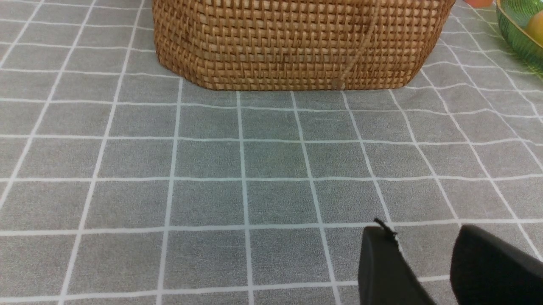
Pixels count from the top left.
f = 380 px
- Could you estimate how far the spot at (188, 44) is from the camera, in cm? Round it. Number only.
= 31
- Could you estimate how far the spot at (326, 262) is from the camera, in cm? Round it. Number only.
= 23
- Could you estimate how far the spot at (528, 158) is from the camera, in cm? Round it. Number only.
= 33
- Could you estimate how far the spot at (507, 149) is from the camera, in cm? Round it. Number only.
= 33
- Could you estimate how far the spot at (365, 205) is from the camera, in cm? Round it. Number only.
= 26
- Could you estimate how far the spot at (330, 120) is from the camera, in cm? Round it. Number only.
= 33
